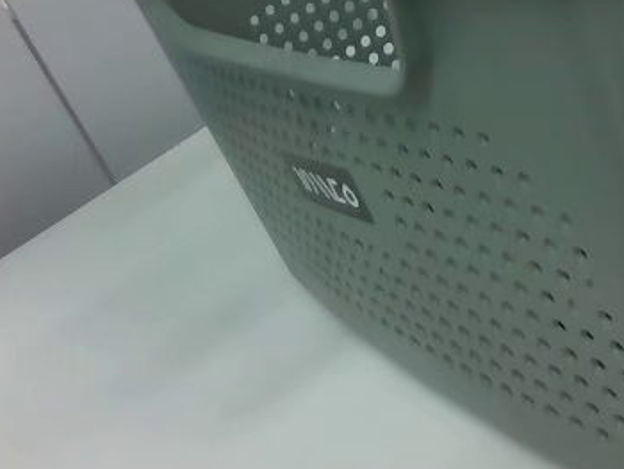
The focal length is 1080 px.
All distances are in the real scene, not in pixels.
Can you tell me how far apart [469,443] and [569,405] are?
0.262 feet

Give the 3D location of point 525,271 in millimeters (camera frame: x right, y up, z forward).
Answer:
(59, -10, 296)

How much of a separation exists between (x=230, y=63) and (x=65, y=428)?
0.244 meters

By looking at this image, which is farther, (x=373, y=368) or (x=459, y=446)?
(x=373, y=368)

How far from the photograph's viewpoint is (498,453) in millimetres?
388

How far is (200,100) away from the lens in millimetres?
476

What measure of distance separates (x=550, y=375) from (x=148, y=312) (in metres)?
0.312

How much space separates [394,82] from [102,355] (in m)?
0.340

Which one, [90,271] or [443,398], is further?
[90,271]

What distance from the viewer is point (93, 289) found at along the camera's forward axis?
647 mm

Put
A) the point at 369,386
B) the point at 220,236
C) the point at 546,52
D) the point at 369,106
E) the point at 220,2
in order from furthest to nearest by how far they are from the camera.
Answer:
1. the point at 220,236
2. the point at 220,2
3. the point at 369,386
4. the point at 369,106
5. the point at 546,52

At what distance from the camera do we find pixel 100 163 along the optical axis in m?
0.848

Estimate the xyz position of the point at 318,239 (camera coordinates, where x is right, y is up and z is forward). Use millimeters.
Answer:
(2, -2, 433)

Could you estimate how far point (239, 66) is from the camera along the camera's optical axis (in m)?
0.359

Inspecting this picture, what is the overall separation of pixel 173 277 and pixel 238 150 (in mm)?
159

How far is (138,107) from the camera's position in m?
0.847

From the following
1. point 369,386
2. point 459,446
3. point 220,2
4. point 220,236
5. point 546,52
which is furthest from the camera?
point 220,236

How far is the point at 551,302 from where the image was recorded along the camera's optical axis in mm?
297

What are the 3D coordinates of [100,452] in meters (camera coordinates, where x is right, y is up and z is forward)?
(-0.096, -0.099, 0.500)

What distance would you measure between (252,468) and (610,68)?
0.272 meters

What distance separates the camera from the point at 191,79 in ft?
1.531

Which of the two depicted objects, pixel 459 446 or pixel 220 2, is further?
pixel 220 2

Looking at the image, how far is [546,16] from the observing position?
21.9cm
